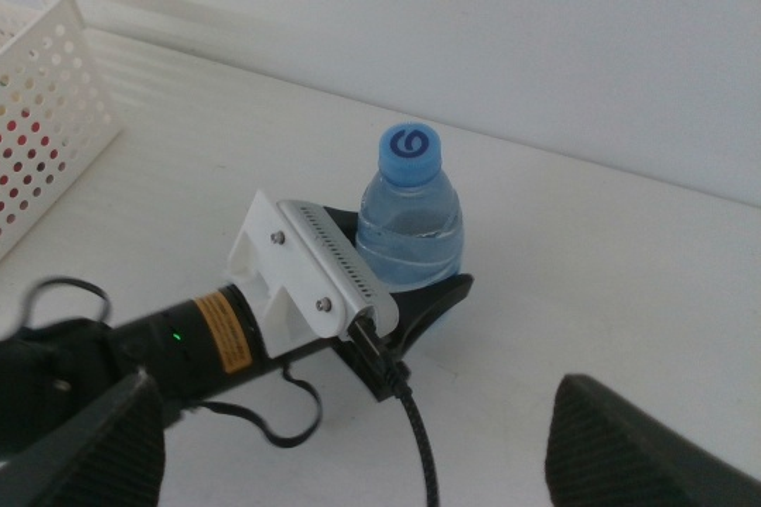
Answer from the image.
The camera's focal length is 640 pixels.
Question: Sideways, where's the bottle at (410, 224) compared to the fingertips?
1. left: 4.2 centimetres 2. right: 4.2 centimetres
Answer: 2. right: 4.2 centimetres

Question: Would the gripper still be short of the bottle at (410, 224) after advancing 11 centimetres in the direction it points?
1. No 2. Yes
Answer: 2. Yes

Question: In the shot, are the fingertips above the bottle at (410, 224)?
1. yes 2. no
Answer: 2. no

